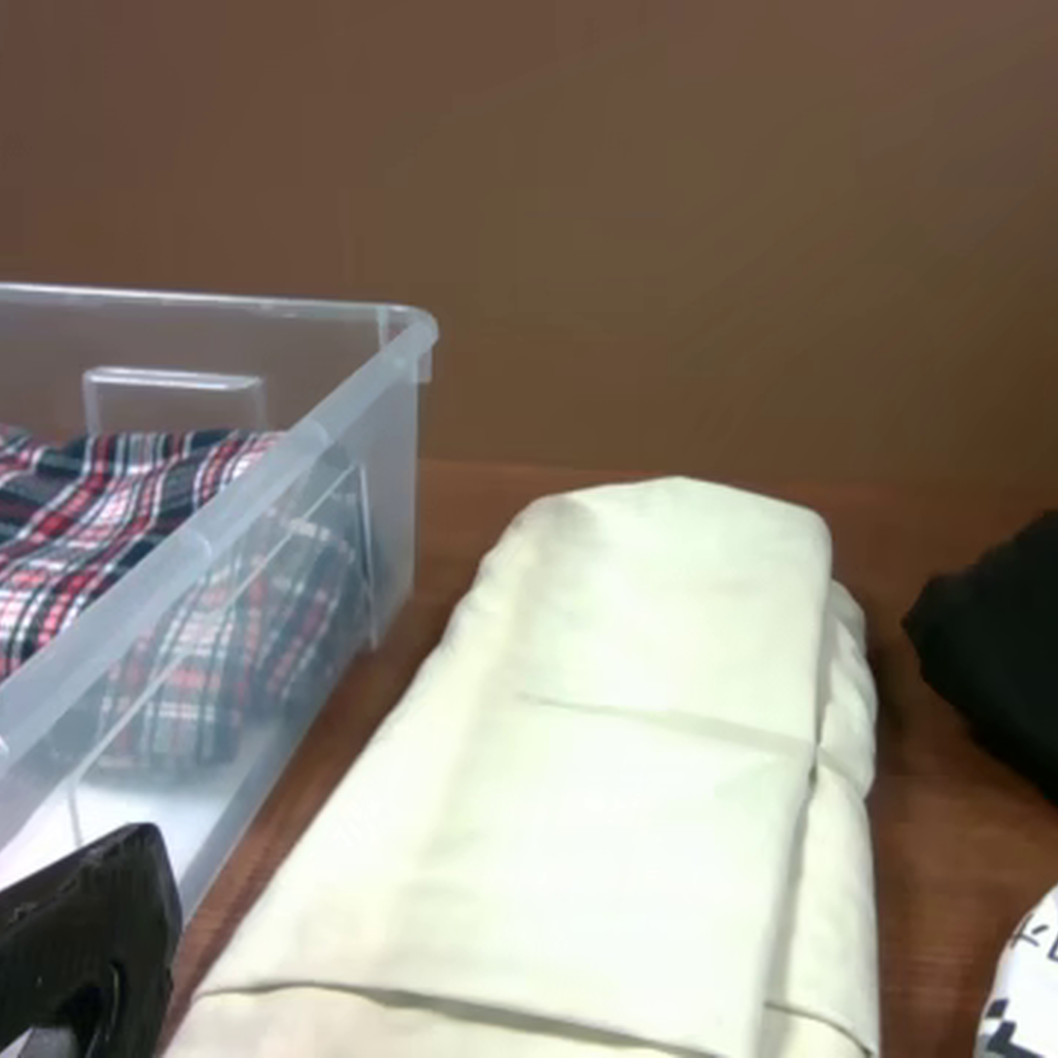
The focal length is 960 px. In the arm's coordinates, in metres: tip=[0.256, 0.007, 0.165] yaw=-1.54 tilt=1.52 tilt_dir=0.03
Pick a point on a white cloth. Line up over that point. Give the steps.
White cloth: at (571, 880)
Spot straight below the gripper: below the image
Gap right in the image ≈ -0.019 m
Gap up in the image ≈ 0.126 m
Image right, in the arm's axes = (cos(yaw), sin(yaw)) = (cos(-1.54), sin(-1.54)) = (0.031, -1.000)
Image up, in the arm's axes = (-sin(yaw), cos(yaw)) = (1.000, 0.031)
Move = gap right * image right + gap up * image up = -0.019 * (0.031, -1.000) + 0.126 * (1.000, 0.031) = (0.125, 0.023) m
Target = tip + move = (0.256, 0.007) + (0.125, 0.023) = (0.381, 0.030) m
Distance to move = sqrt(0.125^2 + 0.023^2) = 0.127 m
Lined up before moving (within 0.02 m)? 0.127 >= 0.02, so no
